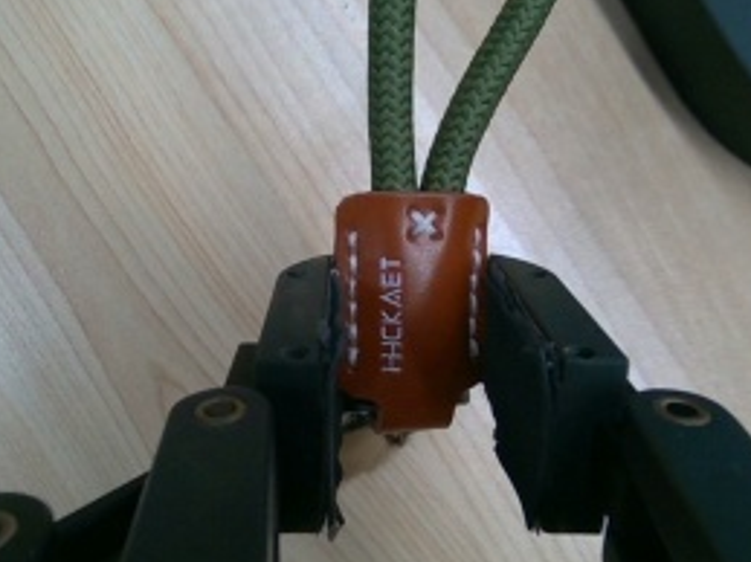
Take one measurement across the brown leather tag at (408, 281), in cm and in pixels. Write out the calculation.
Real size ≈ 3.6 cm
Edges: (401, 431), (413, 191)
Apparent size = √((413 − 401)² + (431 − 191)²) = 240 px
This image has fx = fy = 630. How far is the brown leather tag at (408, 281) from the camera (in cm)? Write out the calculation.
Depth = focal length × real size ÷ apparent size = 630 × 3.6 ÷ 240 = 9.4 cm
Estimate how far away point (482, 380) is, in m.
0.10
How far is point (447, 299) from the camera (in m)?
0.09
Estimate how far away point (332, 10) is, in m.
0.19
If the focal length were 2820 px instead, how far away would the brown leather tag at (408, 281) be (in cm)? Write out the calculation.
Depth = focal length × real size ÷ apparent size = 2820 × 3.6 ÷ 240 = 42.3 cm
